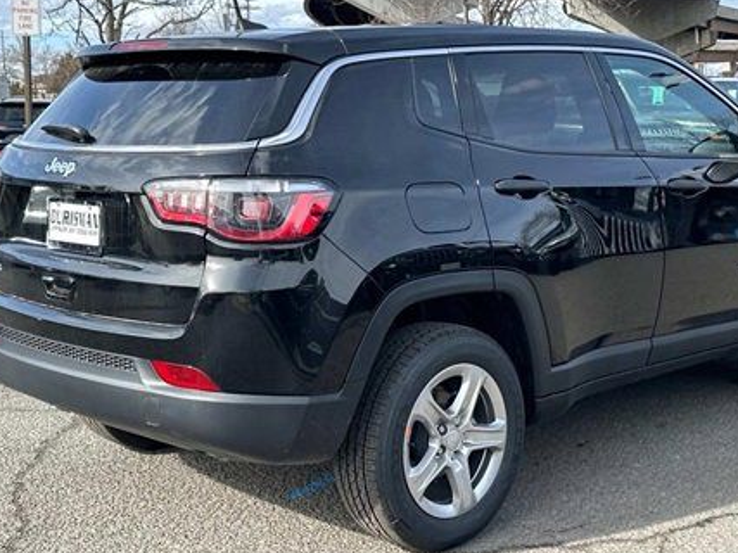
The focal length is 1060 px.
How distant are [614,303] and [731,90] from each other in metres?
13.8

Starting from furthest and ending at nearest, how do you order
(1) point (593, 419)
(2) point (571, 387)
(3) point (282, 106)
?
(1) point (593, 419)
(2) point (571, 387)
(3) point (282, 106)

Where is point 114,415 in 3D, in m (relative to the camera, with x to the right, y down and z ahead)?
(-0.85, 0.46, 3.59)

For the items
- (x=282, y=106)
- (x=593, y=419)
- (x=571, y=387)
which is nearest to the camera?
(x=282, y=106)

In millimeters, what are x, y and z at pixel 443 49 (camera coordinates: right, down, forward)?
(281, -861, 3959)

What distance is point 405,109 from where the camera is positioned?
12.2 feet

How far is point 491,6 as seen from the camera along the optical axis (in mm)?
21355

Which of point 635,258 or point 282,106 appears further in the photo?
point 635,258

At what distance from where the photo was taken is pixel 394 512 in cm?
361

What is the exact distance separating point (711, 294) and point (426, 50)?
182 cm

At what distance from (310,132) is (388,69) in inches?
18.8

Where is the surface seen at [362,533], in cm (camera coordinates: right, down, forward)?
(-2, 95, 395)

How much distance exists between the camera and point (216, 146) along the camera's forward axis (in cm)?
343

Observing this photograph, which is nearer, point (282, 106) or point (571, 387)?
point (282, 106)

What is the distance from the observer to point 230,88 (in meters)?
3.61

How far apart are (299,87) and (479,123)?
772 millimetres

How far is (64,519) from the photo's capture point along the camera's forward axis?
4109 millimetres

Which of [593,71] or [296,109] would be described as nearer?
[296,109]

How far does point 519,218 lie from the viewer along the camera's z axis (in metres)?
3.89

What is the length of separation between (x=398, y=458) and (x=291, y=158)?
108cm

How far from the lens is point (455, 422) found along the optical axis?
381cm

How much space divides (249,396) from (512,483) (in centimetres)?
120

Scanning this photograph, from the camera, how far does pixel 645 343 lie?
4436mm
